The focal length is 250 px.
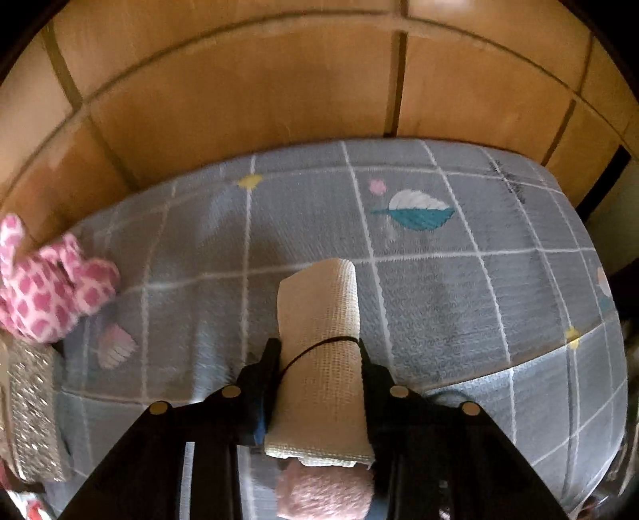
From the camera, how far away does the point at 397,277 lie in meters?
0.189

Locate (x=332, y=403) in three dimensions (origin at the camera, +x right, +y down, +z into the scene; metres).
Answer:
(0.007, 0.045, 0.082)

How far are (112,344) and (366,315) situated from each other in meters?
0.243

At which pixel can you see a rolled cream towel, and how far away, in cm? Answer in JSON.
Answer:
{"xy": [320, 344], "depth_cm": 10.3}

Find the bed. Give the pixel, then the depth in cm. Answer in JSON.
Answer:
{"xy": [479, 300], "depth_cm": 17.4}

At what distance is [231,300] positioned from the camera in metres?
0.192

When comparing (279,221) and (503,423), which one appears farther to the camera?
(279,221)

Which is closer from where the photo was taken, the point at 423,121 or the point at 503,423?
the point at 503,423

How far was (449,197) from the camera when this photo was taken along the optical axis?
0.726 ft

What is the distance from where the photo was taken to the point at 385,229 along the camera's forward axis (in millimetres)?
209

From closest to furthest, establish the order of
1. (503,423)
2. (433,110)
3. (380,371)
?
(380,371) → (503,423) → (433,110)

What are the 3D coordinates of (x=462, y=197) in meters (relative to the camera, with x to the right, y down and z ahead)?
(0.160, -0.089, 0.220)

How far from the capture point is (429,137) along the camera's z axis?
28.7 centimetres

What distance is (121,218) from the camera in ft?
0.823

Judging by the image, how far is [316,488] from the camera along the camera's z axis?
0.099 metres

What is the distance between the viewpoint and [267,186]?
0.785 ft

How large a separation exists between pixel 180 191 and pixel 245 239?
0.422 feet

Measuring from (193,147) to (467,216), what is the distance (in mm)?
340

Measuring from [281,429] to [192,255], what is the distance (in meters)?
0.186
